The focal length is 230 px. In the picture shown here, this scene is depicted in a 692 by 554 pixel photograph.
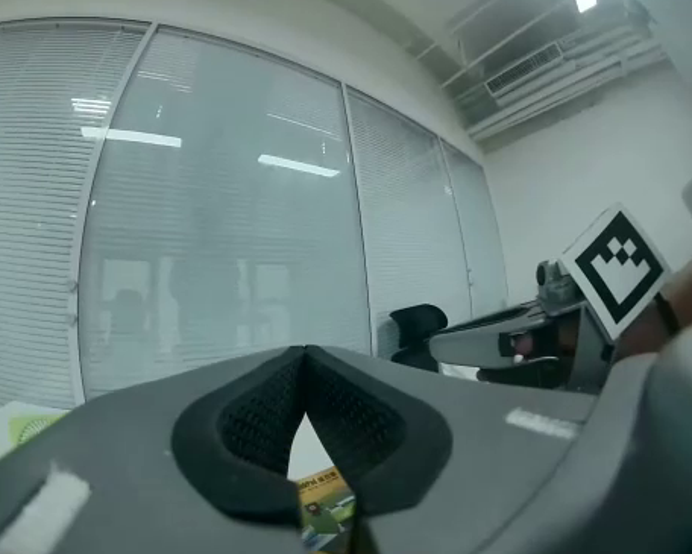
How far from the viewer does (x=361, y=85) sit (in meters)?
1.20

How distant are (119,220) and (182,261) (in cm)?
23.7

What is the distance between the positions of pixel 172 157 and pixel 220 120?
25.1 centimetres

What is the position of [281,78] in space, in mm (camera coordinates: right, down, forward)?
(-289, -970, 831)

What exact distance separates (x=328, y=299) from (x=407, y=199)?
0.81 meters

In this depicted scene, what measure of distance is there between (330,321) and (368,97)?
1.37 metres

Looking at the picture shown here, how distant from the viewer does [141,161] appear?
1.613 feet

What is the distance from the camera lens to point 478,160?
7.765 feet

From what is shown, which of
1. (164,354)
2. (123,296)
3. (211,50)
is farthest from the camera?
(211,50)

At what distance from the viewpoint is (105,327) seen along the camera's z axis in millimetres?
439

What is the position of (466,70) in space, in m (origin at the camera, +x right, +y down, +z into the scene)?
(1.389, -2.081, 1.734)

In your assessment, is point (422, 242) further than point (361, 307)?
Yes

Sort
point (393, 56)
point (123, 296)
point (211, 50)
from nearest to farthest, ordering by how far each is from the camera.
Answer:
point (123, 296), point (211, 50), point (393, 56)

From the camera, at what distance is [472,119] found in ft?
7.51

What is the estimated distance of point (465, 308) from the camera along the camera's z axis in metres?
1.64

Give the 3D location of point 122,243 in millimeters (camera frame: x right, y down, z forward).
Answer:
(-639, -70, 471)

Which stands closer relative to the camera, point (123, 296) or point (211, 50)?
point (123, 296)

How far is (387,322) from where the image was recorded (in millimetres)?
1110

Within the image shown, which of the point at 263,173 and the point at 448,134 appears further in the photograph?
the point at 448,134

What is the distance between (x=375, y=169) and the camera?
1165 millimetres

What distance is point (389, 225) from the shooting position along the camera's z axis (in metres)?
1.18

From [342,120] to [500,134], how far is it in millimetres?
2356

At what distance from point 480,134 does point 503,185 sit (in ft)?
2.20
